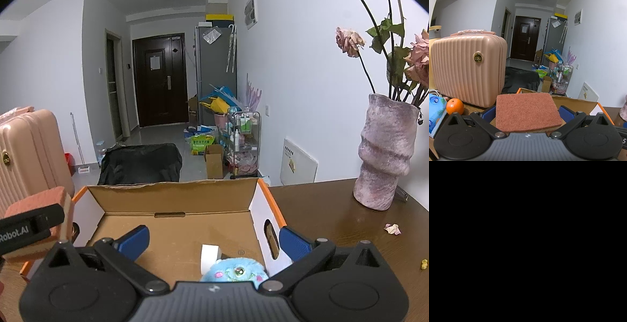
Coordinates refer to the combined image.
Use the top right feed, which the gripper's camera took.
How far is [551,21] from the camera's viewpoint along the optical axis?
2.316 meters

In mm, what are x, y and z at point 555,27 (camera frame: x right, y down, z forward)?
(759, -1483, 2373)

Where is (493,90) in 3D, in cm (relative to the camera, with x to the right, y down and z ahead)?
(-10.3, 3.0, 27.4)

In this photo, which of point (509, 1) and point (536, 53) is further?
point (536, 53)

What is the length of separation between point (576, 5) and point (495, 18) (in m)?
2.102

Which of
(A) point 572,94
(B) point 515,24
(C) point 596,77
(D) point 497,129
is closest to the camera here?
(D) point 497,129

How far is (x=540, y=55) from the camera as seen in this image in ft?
13.003

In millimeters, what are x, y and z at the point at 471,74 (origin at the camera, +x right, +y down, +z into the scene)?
(-159, -18, 241)

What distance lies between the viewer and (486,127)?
0.219 feet

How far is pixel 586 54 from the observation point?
1.277 m

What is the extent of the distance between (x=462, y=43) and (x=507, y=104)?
0.705 ft

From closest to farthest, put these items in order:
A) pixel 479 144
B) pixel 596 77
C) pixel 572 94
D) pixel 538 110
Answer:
pixel 479 144 < pixel 538 110 < pixel 596 77 < pixel 572 94

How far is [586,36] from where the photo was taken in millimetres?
1284

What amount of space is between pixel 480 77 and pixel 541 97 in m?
0.177

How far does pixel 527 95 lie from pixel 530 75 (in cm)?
90.9

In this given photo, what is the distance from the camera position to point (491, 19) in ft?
6.461

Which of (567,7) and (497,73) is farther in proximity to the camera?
(567,7)

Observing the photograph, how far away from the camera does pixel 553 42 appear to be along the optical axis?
254.6cm

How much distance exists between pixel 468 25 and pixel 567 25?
9.155ft

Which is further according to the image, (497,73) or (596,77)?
(596,77)

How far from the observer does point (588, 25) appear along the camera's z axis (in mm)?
1166

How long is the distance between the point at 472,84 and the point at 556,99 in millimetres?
284

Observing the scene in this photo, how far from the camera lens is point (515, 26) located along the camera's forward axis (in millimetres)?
3999
